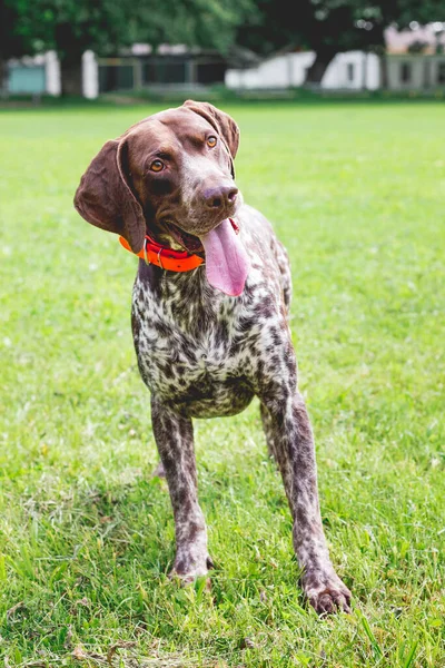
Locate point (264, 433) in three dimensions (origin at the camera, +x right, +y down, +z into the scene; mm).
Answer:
(227, 543, 4695)

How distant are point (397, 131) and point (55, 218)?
15889 millimetres

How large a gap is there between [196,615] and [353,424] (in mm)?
1964

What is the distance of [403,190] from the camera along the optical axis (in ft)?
43.2

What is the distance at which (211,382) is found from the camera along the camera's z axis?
357 cm

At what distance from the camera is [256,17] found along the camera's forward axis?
54469mm

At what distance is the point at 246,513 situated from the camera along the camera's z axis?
3854 mm

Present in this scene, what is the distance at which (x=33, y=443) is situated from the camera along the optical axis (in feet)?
15.6

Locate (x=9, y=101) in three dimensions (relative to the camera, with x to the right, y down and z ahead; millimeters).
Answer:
(-11903, -12960, 48125)

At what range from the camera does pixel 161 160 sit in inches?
131

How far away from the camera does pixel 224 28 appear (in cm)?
4934

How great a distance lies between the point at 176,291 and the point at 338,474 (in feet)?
4.42

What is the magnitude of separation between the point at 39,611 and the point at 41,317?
4047 mm

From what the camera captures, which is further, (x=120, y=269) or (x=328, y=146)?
(x=328, y=146)

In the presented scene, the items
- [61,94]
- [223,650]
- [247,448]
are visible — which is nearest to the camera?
[223,650]

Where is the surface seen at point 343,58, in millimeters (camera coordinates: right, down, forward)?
(10887, -24834, 77688)

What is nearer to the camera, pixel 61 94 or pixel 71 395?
pixel 71 395

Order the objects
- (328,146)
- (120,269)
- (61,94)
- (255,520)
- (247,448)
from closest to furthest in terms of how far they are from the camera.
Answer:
(255,520) < (247,448) < (120,269) < (328,146) < (61,94)

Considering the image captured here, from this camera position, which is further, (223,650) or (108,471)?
(108,471)

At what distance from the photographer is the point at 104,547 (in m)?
3.80

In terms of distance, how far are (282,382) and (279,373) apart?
0.04 m

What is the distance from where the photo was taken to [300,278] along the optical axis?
802 cm

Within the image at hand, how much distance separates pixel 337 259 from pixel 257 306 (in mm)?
5344
